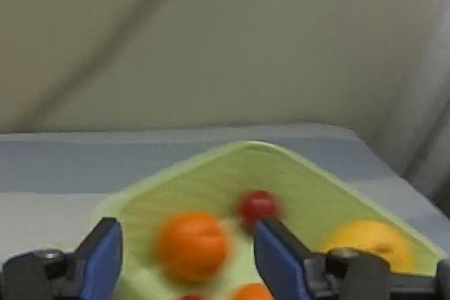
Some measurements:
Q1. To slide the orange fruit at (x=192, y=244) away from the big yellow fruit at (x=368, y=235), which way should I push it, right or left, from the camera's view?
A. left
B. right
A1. A. left

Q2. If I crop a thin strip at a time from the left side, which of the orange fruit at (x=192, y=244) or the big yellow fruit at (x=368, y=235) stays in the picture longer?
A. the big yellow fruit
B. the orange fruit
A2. A. the big yellow fruit

